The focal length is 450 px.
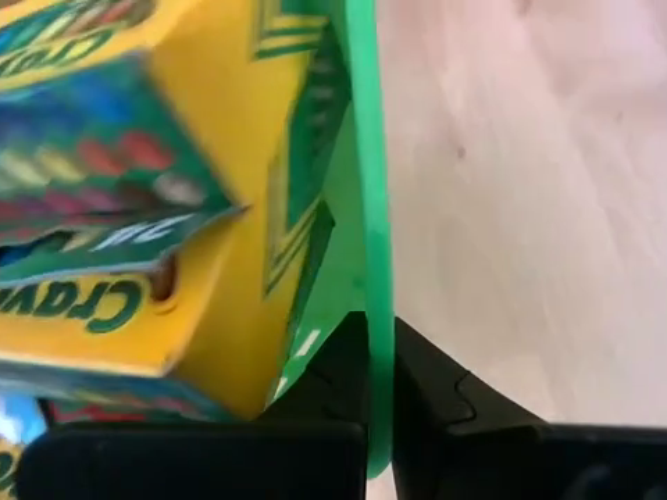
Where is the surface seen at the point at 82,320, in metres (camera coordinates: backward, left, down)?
(-0.076, 0.043, 0.012)

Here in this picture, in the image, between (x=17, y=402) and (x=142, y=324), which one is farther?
(x=17, y=402)

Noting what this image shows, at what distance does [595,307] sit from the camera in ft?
0.694

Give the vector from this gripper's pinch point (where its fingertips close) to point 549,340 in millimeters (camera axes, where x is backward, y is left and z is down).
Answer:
(-107, -96, 23)

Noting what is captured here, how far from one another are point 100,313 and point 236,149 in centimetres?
3.7

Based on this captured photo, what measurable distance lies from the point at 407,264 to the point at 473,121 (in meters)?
0.083

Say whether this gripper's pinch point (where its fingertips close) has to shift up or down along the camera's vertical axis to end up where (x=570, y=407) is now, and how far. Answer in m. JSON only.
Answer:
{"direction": "down", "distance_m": 0.053}

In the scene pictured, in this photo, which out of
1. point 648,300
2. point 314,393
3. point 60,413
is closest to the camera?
point 314,393

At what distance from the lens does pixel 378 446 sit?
8.5cm

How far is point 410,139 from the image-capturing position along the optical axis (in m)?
0.248

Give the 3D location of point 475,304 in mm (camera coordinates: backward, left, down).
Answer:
(-229, -72, 28)

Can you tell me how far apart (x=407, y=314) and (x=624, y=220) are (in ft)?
0.366

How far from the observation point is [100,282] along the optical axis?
0.080 m

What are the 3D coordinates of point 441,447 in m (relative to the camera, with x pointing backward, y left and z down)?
(-0.059, -0.014, 0.026)

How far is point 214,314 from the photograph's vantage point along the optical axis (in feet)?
0.256

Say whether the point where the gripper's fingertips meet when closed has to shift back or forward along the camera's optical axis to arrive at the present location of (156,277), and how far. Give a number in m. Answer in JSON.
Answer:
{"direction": "back", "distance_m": 0.031}

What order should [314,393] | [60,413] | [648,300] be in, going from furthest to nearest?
1. [648,300]
2. [60,413]
3. [314,393]

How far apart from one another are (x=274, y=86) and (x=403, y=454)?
0.073m

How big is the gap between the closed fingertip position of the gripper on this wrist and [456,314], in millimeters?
134

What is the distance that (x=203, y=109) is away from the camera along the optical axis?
75mm

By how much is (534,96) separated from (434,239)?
88 mm

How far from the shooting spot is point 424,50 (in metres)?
0.251

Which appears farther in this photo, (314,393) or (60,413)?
(60,413)

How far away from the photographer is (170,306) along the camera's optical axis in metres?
0.075

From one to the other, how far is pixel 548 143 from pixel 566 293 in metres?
0.075

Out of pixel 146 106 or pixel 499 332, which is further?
pixel 499 332

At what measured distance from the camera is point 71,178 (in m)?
0.082
